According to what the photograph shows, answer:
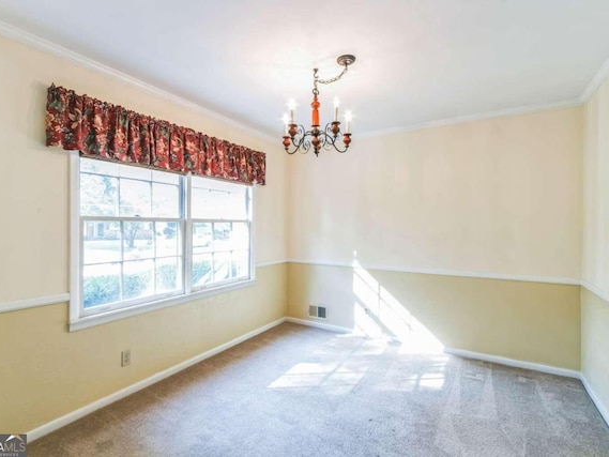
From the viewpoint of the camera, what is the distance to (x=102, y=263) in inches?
101

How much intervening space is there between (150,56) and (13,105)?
3.03 feet

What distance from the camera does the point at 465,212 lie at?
360cm

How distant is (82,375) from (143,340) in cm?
51

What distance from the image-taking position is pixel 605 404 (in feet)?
8.10

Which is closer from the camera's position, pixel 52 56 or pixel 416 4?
pixel 416 4

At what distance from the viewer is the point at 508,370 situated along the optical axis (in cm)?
323

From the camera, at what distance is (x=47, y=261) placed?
86.5 inches

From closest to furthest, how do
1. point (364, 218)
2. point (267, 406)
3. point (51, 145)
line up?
point (51, 145) → point (267, 406) → point (364, 218)

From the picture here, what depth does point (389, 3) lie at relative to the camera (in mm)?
1750

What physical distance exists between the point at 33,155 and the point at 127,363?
1.74 metres

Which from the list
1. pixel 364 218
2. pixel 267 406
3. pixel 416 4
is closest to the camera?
pixel 416 4

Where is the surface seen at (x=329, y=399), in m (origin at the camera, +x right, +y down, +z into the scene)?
(0.20, 1.42, 2.66)

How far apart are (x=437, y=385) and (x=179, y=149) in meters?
3.21

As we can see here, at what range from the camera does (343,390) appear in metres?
2.81

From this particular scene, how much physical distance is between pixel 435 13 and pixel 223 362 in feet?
11.2

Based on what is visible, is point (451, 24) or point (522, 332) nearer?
point (451, 24)

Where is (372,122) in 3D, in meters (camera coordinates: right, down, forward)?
(0.80, -1.24, 3.78)

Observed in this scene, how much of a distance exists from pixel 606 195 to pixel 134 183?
381cm

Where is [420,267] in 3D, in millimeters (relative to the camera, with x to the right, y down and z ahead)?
(1376, 460, 3847)

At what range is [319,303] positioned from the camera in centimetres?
452

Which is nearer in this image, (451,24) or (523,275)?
(451,24)

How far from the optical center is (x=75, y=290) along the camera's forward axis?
7.64ft
